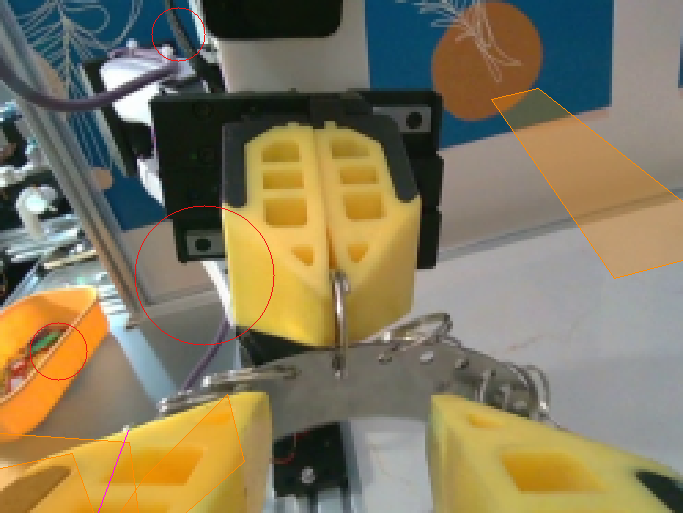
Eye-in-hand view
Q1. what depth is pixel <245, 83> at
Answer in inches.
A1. 6.7 inches

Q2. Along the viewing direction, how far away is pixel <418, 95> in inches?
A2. 6.9 inches

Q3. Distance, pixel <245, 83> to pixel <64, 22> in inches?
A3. 22.7 inches

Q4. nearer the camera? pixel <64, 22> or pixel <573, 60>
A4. pixel <64, 22>

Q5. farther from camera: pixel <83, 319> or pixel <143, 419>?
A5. pixel <83, 319>

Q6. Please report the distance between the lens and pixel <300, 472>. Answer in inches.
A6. 18.2 inches

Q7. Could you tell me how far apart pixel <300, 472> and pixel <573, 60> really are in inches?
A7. 25.7 inches

